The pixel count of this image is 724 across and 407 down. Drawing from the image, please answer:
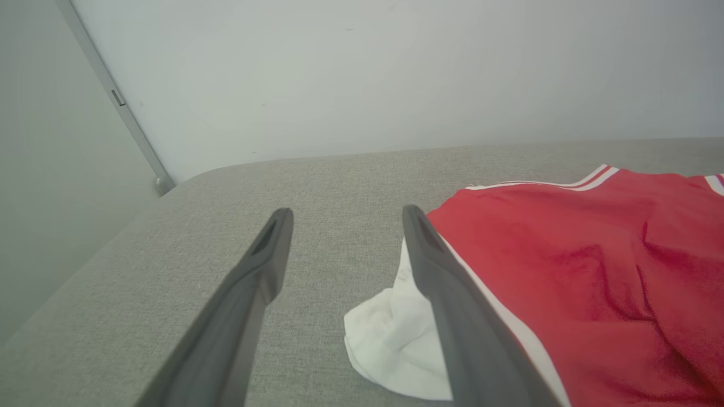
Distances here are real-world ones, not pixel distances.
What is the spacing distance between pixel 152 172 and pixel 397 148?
0.619 m

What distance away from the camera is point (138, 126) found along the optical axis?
656 mm

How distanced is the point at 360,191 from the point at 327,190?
0.041m

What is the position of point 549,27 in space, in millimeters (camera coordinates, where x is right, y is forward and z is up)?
(320, 453, 282)

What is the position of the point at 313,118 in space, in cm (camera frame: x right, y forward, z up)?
(-10.1, 59.7, 16.2)

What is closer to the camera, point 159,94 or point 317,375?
point 317,375

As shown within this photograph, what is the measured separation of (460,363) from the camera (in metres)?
0.060

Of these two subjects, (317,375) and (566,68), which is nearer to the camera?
(317,375)

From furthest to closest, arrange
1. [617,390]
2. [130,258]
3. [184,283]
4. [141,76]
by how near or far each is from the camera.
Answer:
[141,76] > [130,258] > [184,283] > [617,390]

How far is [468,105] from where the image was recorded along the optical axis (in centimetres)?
54.0

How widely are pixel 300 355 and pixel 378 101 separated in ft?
1.598

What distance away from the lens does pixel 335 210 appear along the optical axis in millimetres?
298

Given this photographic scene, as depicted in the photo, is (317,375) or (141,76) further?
(141,76)

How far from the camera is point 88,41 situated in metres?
0.543

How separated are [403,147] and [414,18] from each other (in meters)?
0.241

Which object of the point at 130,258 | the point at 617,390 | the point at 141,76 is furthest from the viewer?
the point at 141,76

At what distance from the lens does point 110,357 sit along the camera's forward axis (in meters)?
0.193

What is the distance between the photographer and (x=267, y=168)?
16.86 inches

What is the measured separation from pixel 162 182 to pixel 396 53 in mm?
668

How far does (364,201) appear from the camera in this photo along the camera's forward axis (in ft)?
0.994

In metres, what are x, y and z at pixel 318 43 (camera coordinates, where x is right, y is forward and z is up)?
(-0.078, 0.513, 0.281)

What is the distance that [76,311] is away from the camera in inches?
9.29

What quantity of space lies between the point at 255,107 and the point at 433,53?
1.247 ft
